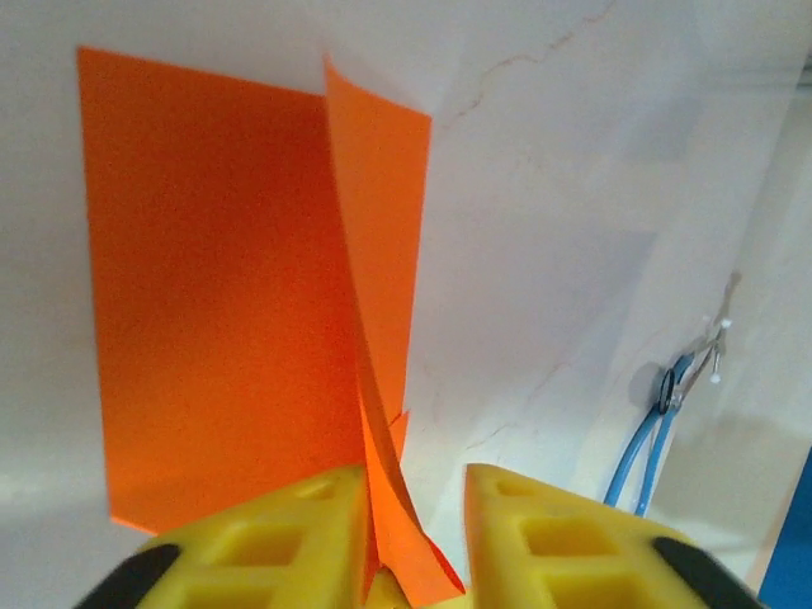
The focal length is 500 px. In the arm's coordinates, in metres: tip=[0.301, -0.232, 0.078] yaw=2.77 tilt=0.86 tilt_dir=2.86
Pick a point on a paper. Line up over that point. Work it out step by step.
Paper: at (216, 279)
Where the gripper would land: (243, 384)
Error right in the image ≈ -0.003 m
Error up in the image ≈ 0.030 m
Image right, in the arm's axes = (cos(yaw), sin(yaw)) = (cos(2.77), sin(2.77)) = (-0.932, 0.363)
Image up, in the arm's axes = (-sin(yaw), cos(yaw)) = (-0.363, -0.932)
Move = error right * image right + error up * image up = -0.003 * (-0.932, 0.363) + 0.030 * (-0.363, -0.932) = (-0.008, -0.029) m
Goal = tip + move = (0.301, -0.232) + (-0.008, -0.029) = (0.293, -0.261) m
Length of the move = sqrt((-0.008)^2 + (-0.029)^2) = 0.030 m
Already lined up (within 0.02 m)? 0.030 >= 0.02, so no
